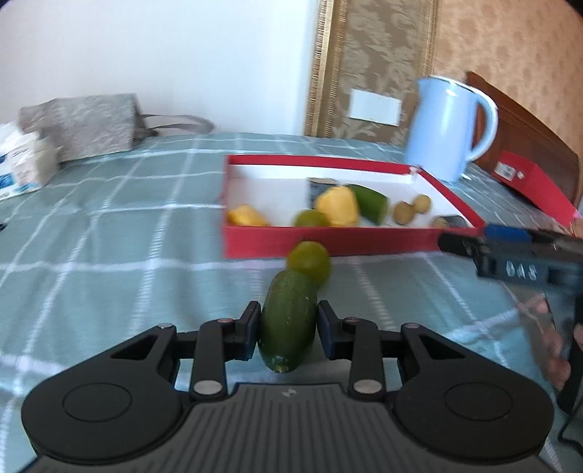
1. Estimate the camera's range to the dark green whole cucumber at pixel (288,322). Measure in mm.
126
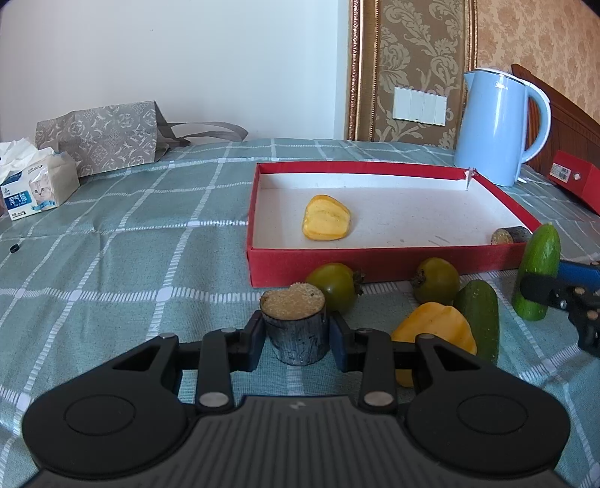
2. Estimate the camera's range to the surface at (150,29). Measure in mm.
521
